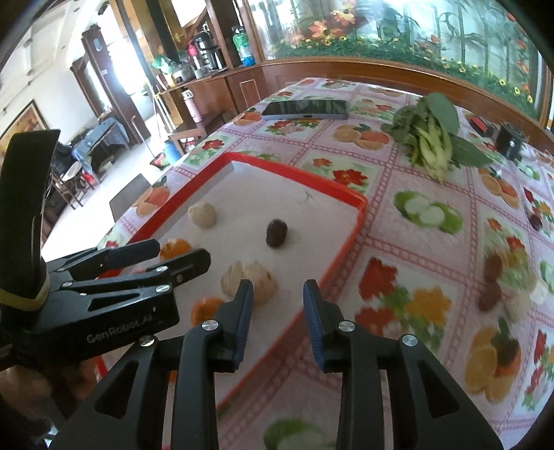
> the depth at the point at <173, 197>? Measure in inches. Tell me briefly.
The depth is 9.5 in.
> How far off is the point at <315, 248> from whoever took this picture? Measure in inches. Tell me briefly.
7.4 in, roughly.
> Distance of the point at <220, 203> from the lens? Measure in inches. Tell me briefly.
It's roughly 9.9 in from the lens.
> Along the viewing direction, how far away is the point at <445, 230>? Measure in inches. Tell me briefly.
Depth: 6.5 in.
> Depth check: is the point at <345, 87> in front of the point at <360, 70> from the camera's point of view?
Yes.
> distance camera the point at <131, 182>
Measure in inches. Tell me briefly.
Approximately 37.8 in.
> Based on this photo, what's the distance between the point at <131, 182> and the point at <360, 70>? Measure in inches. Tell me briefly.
approx 53.5 in
